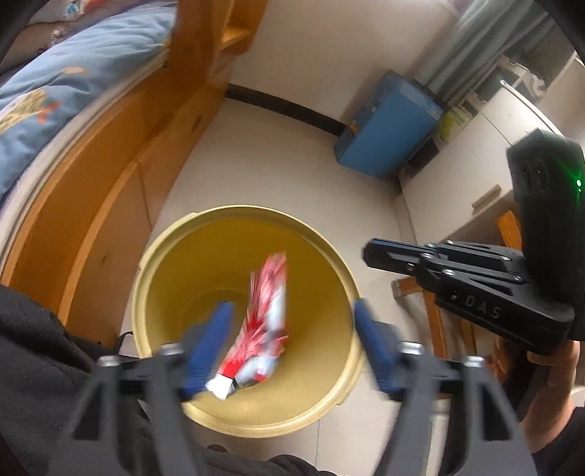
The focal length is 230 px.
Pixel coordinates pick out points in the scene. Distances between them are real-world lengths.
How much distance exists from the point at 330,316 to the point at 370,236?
0.51 meters

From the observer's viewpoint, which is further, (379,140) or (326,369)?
(379,140)

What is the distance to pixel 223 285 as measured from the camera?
1.521 ft

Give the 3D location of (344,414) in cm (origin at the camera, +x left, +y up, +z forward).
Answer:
(-13.0, -43.9, 44.3)

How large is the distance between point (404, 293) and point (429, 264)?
64.7 centimetres

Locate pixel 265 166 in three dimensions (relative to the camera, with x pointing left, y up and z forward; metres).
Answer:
(0.093, 0.245, 0.761)

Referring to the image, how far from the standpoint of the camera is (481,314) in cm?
7.2

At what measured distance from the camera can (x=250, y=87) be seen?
2.828ft

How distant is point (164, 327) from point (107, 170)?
23.9cm

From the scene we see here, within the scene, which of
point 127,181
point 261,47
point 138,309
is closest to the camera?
point 138,309

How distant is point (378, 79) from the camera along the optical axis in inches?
30.77

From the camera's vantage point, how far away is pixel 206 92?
0.55 metres

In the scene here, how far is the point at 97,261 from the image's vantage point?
9.58 inches

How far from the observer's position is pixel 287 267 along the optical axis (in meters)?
0.38

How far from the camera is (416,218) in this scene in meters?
0.79

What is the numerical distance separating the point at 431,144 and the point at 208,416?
1.08 m

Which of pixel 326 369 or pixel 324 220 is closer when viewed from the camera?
pixel 326 369
